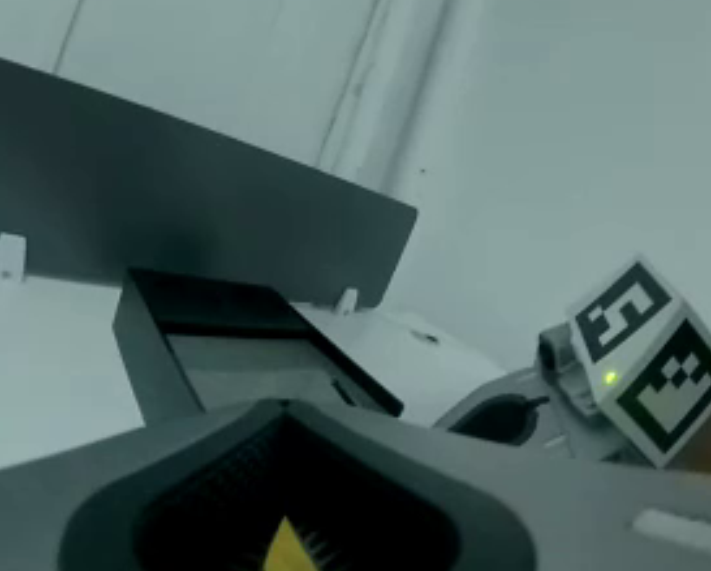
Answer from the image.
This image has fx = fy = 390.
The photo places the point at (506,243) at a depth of 969 millimetres.
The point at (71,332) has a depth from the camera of 356 millimetres.
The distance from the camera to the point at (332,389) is 391 millimetres.
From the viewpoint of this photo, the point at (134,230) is 457 millimetres away.
